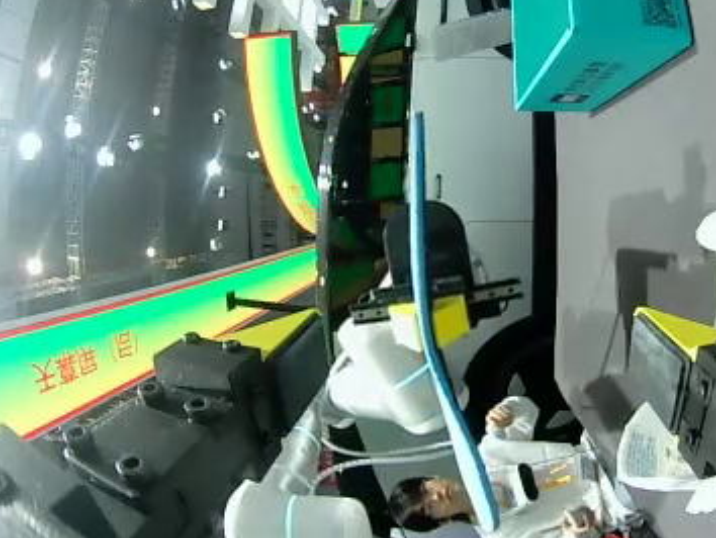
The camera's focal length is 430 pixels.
[request] What's the z-distance of the spot at pixel (551, 144) from the camera? Answer in a sentence.
[reply] The spot at pixel (551, 144) is at a depth of 2.44 metres.
[request] distance from camera to the spot at pixel (613, 239)? Answer in a sentence.
[reply] From where the picture was taken, the spot at pixel (613, 239) is about 0.58 metres away.
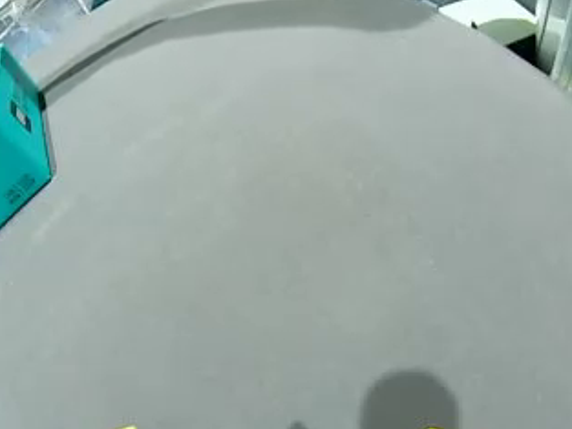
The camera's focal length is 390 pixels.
[request] What's the z-distance of the spot at pixel (492, 320) from the camera? Answer in a sentence.
[reply] The spot at pixel (492, 320) is at a depth of 0.27 metres.
[request] distance from camera to the spot at pixel (181, 141)? Answer in a sentence.
[reply] From where the picture was taken, the spot at pixel (181, 141) is about 0.45 metres away.
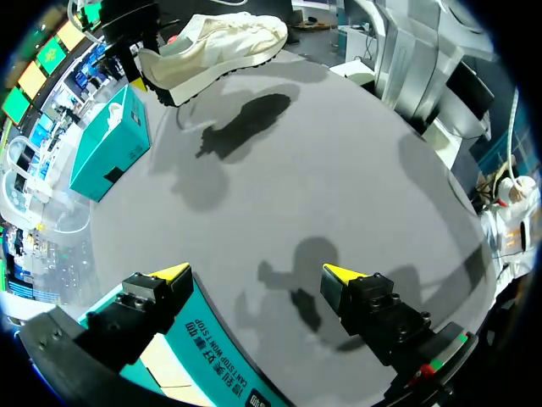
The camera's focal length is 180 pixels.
[request] What's the z-distance of the spot at pixel (223, 173) from the camera? Answer in a sentence.
[reply] The spot at pixel (223, 173) is at a depth of 0.36 metres.
[request] distance from camera to the spot at pixel (238, 342)? Answer in a sentence.
[reply] From where the picture was taken, the spot at pixel (238, 342) is about 0.24 metres away.
